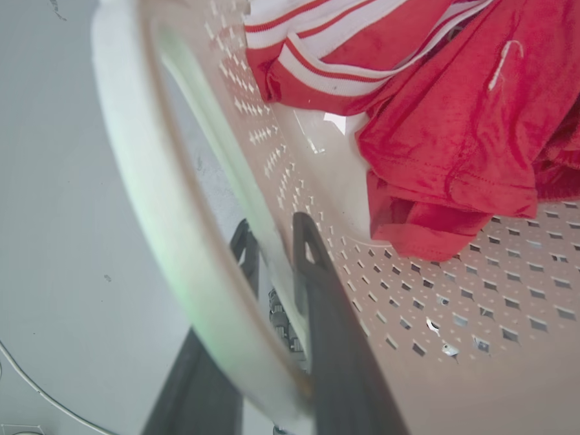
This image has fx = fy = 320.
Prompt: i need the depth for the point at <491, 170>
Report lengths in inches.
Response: I'd estimate 7.2 inches.

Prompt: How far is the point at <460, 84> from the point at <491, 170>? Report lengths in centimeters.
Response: My estimate is 5.8 centimeters.

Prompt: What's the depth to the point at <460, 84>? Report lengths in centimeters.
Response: 19.3 centimeters from the camera.

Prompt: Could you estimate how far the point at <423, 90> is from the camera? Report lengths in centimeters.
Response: Roughly 20.0 centimeters from the viewpoint.

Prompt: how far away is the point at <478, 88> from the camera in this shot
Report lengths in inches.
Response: Depth: 7.4 inches.

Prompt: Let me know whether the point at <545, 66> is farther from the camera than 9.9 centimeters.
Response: Yes.

